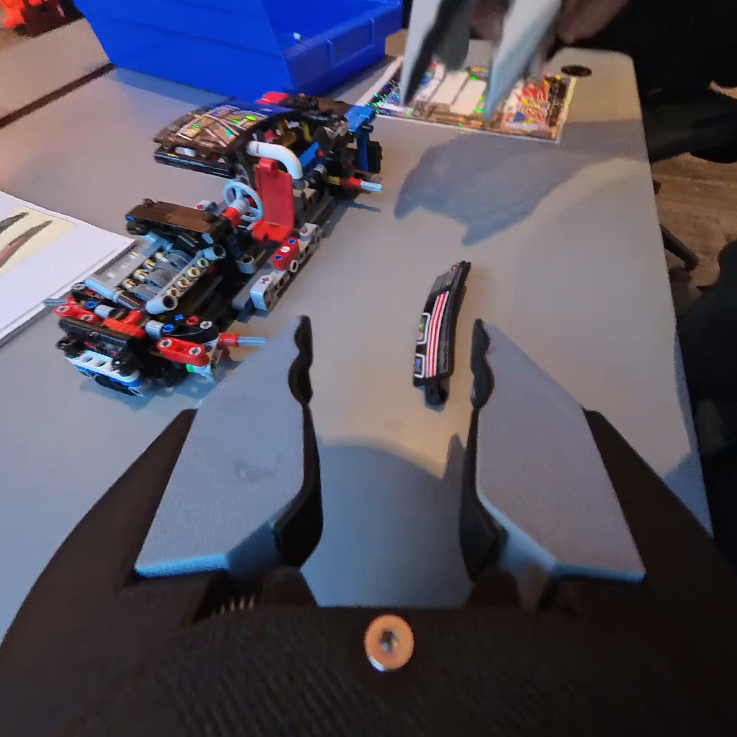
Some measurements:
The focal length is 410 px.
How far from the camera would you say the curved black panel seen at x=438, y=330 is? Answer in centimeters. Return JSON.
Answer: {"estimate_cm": 21.2}
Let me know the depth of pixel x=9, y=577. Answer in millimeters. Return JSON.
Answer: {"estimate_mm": 168}
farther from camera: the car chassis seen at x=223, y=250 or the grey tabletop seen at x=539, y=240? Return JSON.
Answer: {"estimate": "grey tabletop"}
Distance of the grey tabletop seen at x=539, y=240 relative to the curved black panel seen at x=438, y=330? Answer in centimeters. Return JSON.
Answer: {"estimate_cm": 12.0}
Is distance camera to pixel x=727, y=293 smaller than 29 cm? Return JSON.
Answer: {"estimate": true}
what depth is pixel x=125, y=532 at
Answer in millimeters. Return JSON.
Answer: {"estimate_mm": 70}
